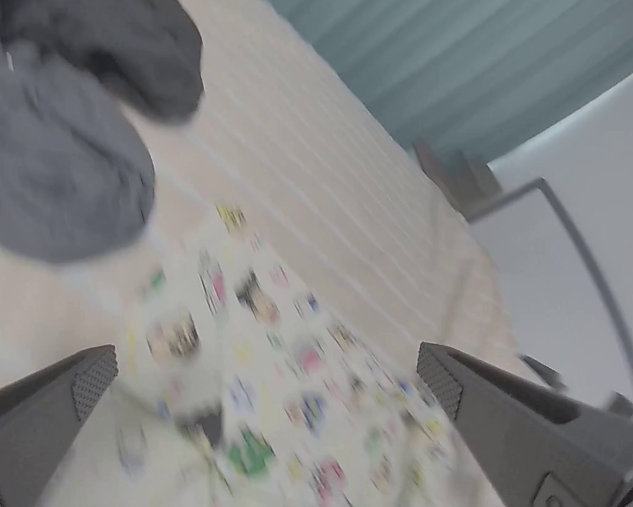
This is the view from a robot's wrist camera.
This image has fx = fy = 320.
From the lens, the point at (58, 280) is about 19.1 cm away.
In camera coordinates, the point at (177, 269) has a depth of 27.5 cm.
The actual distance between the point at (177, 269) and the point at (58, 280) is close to 10.5 cm.
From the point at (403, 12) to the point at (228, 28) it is 96.1 cm.
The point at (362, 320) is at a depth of 50.1 cm.
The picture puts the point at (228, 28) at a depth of 55.8 cm.
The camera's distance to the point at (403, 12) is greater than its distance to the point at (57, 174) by 94.8 cm.
